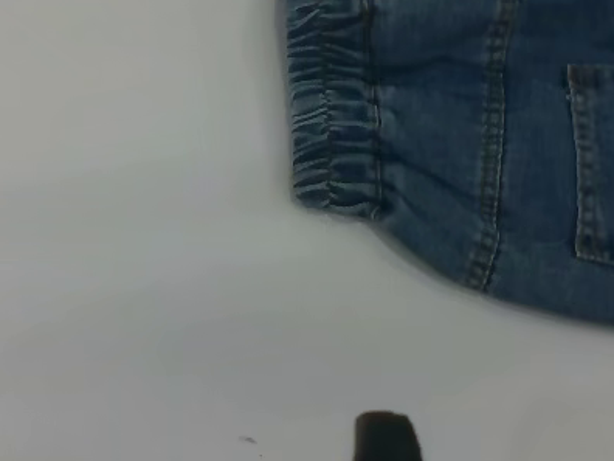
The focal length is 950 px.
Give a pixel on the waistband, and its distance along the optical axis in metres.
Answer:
[334, 81], 0.407 metres

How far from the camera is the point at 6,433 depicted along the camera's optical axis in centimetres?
34.6

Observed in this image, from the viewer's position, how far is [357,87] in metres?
0.409

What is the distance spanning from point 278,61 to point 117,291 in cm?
12.9

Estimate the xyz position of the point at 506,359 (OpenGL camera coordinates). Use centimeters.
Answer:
(7.8, -5.1, -37.3)

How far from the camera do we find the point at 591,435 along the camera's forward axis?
0.360 m

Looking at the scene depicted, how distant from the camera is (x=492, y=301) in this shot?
0.384m

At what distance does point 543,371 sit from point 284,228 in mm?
118

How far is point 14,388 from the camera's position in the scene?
1.163ft

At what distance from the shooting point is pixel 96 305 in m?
0.373

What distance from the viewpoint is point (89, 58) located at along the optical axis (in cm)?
42.6

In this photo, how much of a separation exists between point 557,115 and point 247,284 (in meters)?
0.154

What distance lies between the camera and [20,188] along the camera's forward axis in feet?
1.292

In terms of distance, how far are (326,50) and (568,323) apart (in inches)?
6.01

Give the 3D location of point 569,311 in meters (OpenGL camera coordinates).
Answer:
(0.104, -0.032, -0.379)
